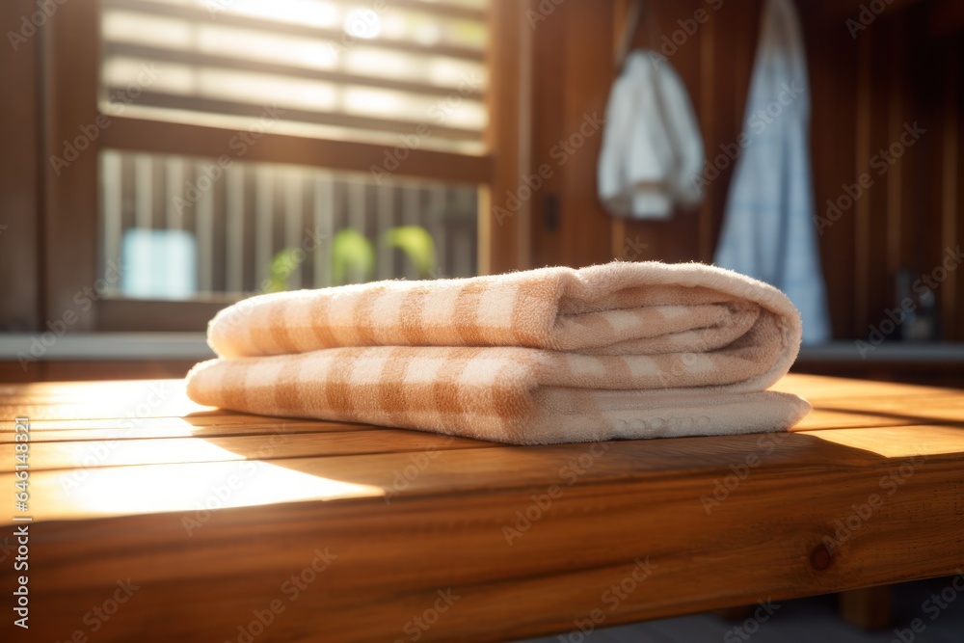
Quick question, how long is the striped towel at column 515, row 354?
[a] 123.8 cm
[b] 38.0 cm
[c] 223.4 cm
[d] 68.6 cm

b

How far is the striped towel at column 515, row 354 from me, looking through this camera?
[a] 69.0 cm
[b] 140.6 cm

a

